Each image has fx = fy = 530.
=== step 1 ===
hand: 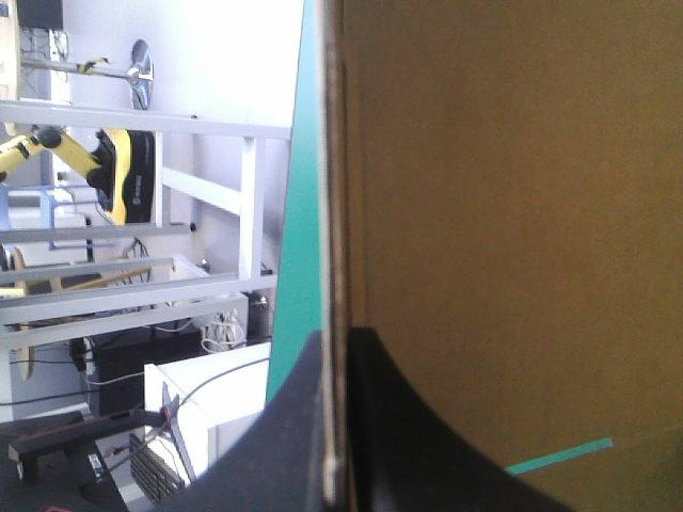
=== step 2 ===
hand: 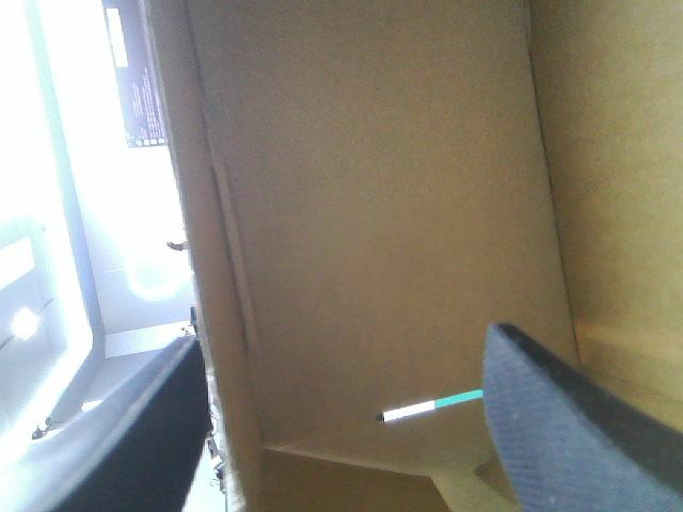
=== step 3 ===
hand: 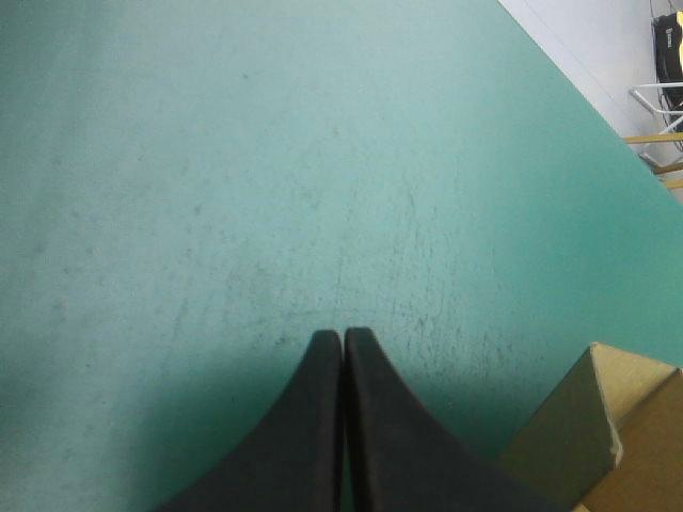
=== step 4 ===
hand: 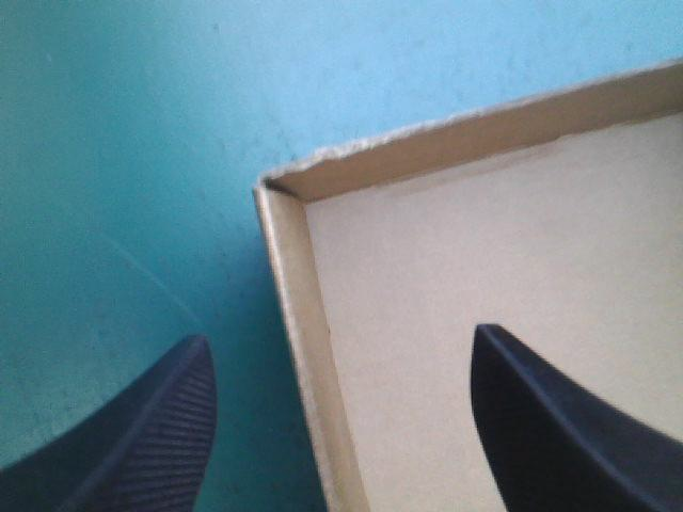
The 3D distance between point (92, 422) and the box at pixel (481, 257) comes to 0.2 metres.
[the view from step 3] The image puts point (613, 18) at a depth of 3.1 metres.
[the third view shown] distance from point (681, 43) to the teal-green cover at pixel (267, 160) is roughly 3.9 metres
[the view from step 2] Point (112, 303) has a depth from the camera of 3.7 metres.
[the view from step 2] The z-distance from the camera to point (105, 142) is 3.6 metres.
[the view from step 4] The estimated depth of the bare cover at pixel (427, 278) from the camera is 0.3 metres.
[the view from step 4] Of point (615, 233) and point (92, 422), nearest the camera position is point (92, 422).
